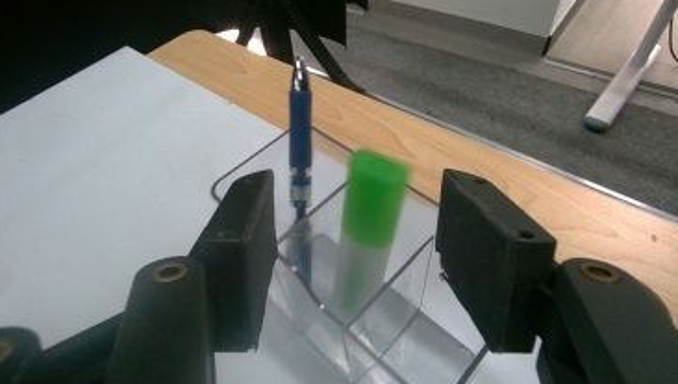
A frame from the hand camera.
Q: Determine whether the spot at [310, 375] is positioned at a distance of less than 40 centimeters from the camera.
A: Yep.
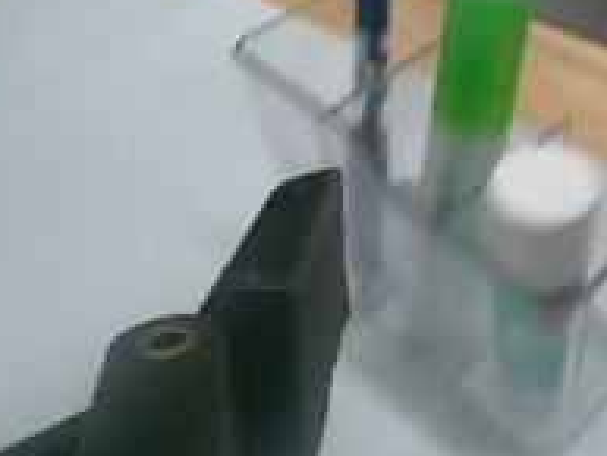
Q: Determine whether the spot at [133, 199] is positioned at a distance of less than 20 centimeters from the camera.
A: Nope.
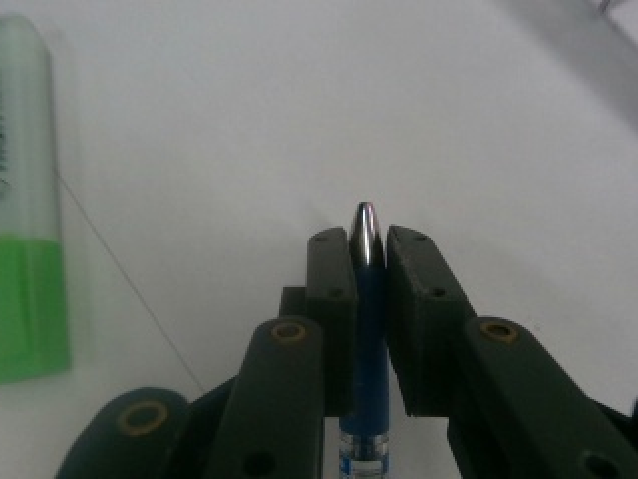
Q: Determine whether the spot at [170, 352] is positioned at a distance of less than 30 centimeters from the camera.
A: Yep.
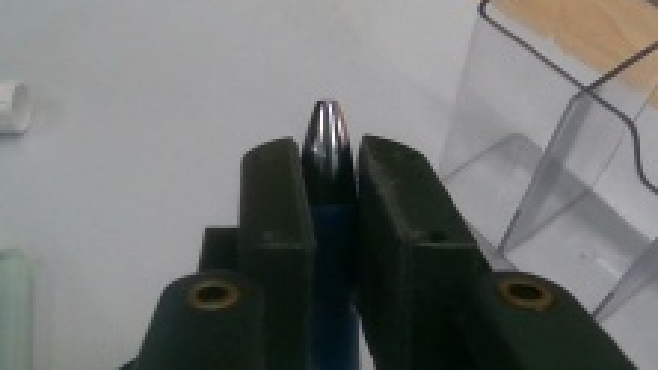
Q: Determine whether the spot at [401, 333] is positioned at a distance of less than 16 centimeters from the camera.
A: Yep.
